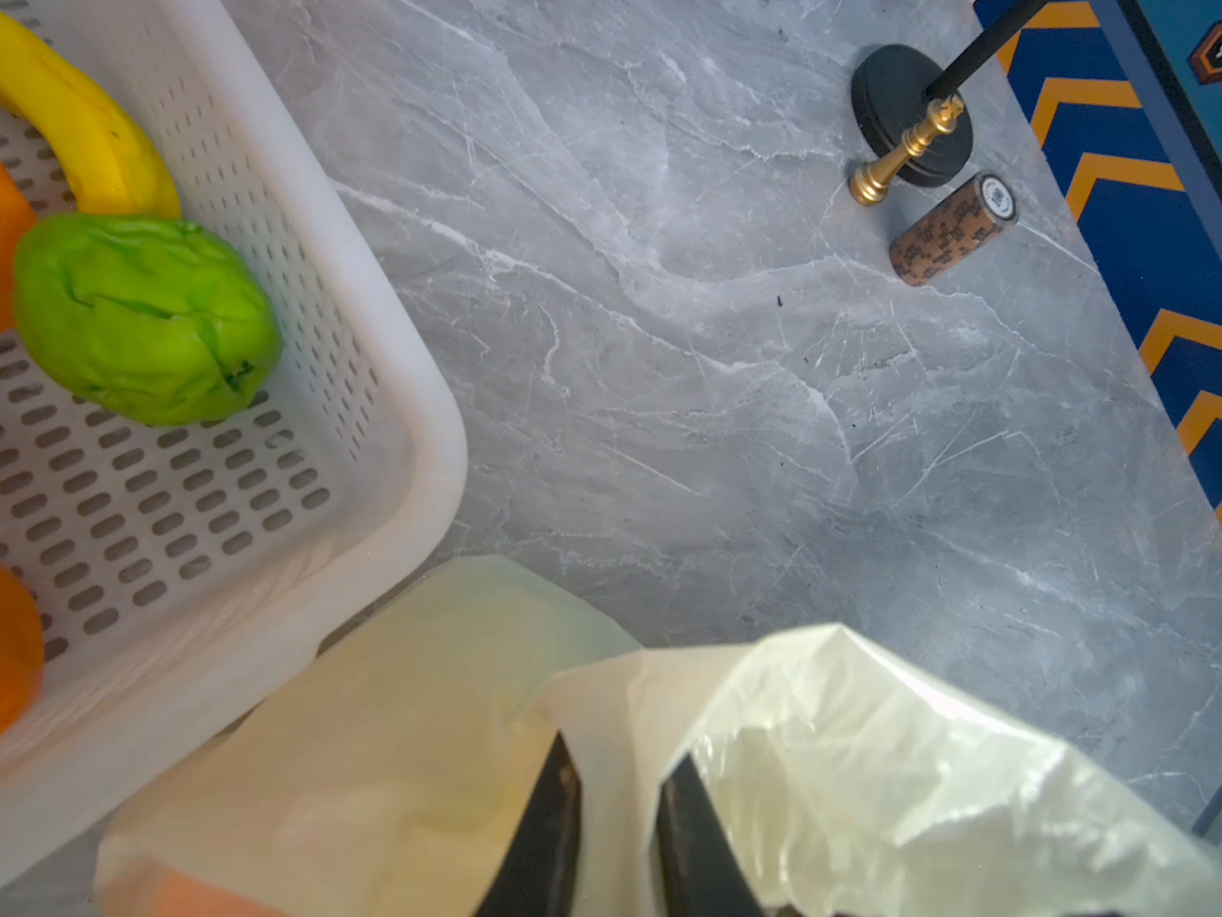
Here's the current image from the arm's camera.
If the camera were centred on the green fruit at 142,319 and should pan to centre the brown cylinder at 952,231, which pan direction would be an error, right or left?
left
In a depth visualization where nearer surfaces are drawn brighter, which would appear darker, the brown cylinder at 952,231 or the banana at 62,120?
the brown cylinder
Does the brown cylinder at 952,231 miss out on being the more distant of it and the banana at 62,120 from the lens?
no
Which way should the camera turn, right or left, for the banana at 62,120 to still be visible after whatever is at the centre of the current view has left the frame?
left
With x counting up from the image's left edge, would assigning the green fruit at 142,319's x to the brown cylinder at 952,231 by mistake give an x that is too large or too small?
too small
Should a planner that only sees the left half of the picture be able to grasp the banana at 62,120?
yes
